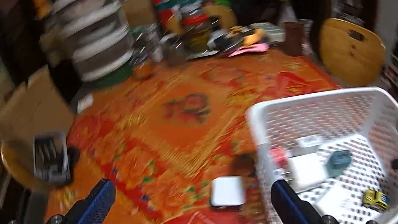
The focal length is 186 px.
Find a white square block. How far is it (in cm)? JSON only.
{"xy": [227, 191], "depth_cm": 26.3}
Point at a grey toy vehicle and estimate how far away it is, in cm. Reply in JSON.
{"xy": [50, 158], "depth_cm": 34.3}
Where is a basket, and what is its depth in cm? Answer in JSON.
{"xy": [312, 99], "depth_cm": 23.4}
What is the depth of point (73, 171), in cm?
38.4
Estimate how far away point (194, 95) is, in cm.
50.0
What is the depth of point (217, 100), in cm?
46.9
